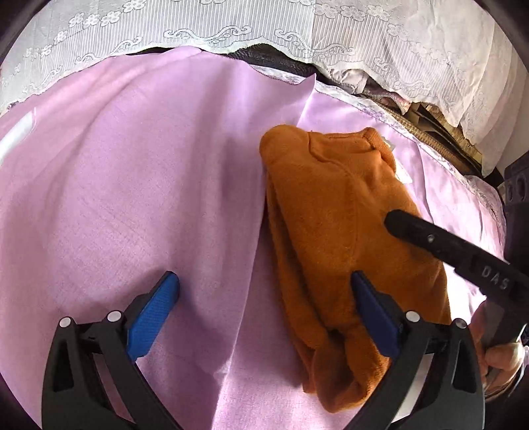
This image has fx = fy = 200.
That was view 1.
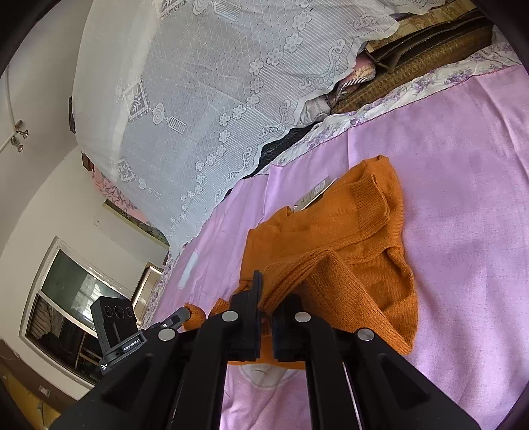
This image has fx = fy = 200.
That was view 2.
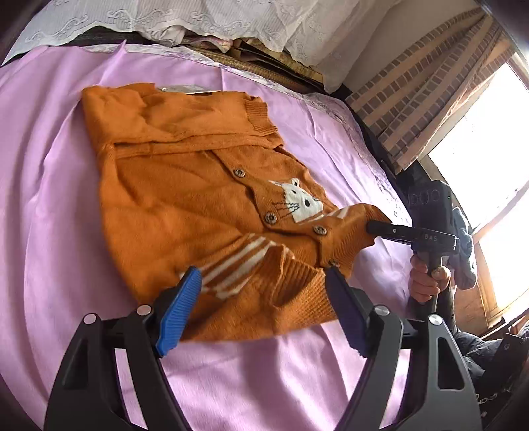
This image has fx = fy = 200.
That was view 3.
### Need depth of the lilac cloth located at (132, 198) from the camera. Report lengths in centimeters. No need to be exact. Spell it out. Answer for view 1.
eleven centimetres

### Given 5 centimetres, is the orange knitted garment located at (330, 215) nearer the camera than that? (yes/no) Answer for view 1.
no

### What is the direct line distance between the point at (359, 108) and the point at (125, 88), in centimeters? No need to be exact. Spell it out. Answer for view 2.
eighty-two centimetres

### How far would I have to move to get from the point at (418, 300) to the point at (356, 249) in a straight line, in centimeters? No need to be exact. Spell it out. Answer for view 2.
nine centimetres

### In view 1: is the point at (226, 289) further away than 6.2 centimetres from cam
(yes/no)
yes

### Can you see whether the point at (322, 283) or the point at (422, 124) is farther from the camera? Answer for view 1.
the point at (422, 124)

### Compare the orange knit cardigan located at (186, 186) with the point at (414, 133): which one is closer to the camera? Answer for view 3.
the orange knit cardigan located at (186, 186)

